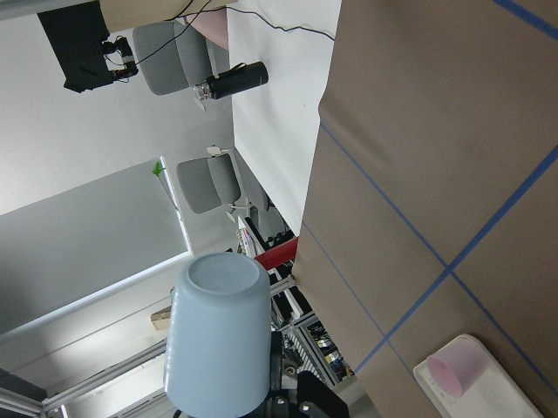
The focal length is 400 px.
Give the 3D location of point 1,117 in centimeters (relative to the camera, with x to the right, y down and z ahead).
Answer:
(-173.1, -56.4, 249.2)

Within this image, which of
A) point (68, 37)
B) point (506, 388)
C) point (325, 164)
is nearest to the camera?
point (506, 388)

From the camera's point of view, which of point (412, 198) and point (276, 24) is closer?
point (412, 198)

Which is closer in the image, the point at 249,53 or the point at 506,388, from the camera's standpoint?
the point at 506,388

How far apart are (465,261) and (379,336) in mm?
476

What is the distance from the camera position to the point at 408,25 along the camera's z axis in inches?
21.65

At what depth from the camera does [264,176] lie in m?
1.665

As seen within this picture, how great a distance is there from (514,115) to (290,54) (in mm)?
728

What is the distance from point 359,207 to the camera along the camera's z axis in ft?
2.852

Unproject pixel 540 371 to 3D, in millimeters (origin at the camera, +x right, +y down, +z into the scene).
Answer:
(384, 242, 592)

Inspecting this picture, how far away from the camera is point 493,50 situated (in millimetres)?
456

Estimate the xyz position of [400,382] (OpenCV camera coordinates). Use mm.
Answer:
(314, 456, 1048)

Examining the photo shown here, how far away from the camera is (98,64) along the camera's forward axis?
1.168 meters

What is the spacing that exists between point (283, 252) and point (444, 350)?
77.6 cm

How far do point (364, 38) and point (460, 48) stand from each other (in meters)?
0.188

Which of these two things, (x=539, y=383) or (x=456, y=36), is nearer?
(x=456, y=36)

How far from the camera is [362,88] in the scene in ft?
2.284

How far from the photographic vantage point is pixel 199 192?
3.180m

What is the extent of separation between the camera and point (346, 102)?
75.2 centimetres

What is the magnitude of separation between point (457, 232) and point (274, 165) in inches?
37.59

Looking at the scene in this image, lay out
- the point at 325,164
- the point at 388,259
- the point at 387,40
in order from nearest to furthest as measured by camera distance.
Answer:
the point at 387,40 → the point at 388,259 → the point at 325,164

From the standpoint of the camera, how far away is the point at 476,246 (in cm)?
60.5

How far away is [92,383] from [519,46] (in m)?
1.428
